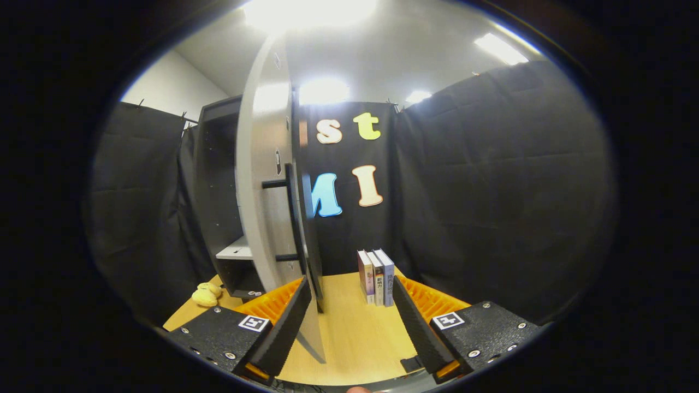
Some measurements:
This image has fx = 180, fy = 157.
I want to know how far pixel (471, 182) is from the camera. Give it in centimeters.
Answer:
77.1 centimeters.
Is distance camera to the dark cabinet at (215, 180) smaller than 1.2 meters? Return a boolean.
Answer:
True
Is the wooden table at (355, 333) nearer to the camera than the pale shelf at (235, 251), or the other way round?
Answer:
The wooden table.
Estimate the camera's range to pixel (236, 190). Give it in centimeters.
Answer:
73.2 centimeters.
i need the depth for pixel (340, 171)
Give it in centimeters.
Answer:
120.6 centimeters.
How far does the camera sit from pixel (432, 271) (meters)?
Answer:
0.995 meters.
